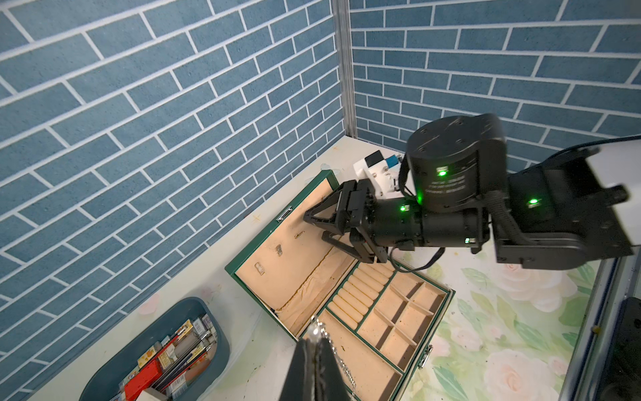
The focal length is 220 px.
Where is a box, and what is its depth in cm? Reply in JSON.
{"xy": [379, 308], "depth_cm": 39.1}
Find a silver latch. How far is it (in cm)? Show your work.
Pixel: (428, 351)
Edges: (419, 368), (431, 344)
Span in the image = √((431 - 419)² + (368 - 344)²) = 27 px
Physical span ≈ 4.3 cm
Depth = focal length × physical span / span in the image = 220 × 4.3 / 27 = 35.0 cm
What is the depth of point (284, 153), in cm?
71.7
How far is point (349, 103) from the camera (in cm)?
79.1
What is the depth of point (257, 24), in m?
0.511
